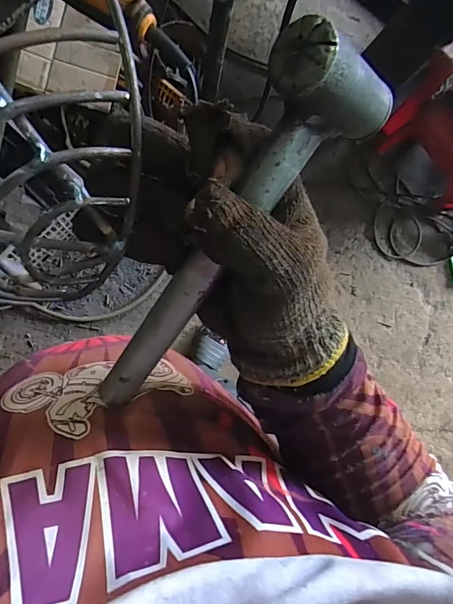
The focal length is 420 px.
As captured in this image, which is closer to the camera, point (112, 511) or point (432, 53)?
point (112, 511)

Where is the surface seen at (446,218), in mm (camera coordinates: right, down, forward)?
(730, -278, 1402)

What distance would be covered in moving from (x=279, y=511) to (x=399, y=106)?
137.7 cm

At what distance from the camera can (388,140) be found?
4.384ft

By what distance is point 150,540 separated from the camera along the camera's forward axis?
218 millimetres

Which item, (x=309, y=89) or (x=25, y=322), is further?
(x=25, y=322)

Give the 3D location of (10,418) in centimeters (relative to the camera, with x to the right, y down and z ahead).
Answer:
(-13.9, 7.5, 27.3)

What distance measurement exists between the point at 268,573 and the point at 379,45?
4.961 feet

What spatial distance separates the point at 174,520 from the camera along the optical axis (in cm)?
22.9

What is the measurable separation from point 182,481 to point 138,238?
147 millimetres

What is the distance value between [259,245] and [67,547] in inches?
7.09

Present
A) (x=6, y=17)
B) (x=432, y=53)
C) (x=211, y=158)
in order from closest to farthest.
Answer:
(x=211, y=158)
(x=6, y=17)
(x=432, y=53)

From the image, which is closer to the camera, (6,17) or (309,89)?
(309,89)

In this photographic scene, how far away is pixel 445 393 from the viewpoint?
1392 mm

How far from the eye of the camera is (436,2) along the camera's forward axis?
1170 millimetres

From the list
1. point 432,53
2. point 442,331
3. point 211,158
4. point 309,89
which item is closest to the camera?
point 309,89

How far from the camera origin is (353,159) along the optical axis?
53.85 inches

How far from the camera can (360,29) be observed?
141.6cm

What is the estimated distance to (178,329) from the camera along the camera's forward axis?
25.4 centimetres

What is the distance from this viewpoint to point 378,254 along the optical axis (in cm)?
138.7

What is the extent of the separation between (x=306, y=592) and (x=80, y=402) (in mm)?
183

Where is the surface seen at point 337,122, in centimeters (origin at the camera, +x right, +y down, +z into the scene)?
(5.0, -8.1, 19.1)

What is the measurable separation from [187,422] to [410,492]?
0.514 ft
